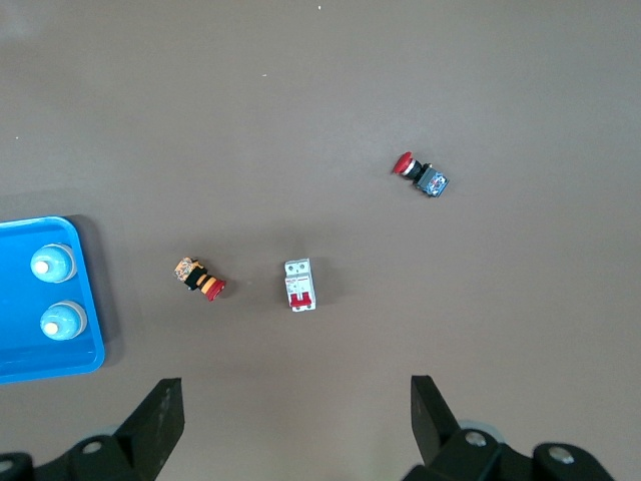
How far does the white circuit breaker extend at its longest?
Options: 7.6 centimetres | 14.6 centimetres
7.6 centimetres

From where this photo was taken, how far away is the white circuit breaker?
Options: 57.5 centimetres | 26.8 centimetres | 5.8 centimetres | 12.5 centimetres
57.5 centimetres

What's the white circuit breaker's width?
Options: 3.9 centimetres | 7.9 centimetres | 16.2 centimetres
3.9 centimetres

